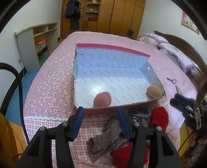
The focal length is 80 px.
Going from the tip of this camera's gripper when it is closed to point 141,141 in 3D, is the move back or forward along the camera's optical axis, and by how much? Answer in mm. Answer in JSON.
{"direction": "back", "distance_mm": 77}

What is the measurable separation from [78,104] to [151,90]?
224 mm

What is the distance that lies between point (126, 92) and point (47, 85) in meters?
0.239

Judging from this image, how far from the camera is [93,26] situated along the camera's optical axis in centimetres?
209.5

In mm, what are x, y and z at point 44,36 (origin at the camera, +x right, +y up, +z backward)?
(-1292, 1200, -1214)

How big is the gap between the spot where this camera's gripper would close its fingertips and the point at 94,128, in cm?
6.3

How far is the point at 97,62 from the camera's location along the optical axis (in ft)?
0.830

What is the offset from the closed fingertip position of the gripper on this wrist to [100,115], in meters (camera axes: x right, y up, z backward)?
(0.002, -0.029, -0.051)

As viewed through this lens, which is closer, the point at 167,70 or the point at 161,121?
the point at 161,121

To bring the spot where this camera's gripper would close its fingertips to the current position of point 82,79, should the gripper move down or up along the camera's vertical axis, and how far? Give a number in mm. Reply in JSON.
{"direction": "up", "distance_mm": 62}

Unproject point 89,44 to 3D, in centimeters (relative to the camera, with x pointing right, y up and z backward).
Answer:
(-3.0, 12.0, -19.1)

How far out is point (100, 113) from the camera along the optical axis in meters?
0.179

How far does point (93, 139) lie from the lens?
114 mm

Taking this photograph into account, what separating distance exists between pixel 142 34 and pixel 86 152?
10.320 feet

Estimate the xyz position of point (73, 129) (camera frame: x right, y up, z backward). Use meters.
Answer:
(-0.027, -0.041, -0.069)

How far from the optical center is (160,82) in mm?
224

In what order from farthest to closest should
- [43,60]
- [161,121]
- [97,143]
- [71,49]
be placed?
1. [43,60]
2. [71,49]
3. [161,121]
4. [97,143]

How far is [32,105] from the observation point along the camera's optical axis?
0.524 ft

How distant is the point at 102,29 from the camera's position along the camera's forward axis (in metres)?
2.127

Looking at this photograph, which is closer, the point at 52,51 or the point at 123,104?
the point at 123,104

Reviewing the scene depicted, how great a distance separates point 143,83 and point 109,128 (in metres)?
0.213

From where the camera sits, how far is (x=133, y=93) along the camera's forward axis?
8.99 inches

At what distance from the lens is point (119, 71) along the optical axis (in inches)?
10.96

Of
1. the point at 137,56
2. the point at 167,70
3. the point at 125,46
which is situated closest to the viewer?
the point at 137,56

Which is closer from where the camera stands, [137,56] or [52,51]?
[137,56]

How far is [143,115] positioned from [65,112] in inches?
7.69

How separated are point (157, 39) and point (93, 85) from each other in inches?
63.91
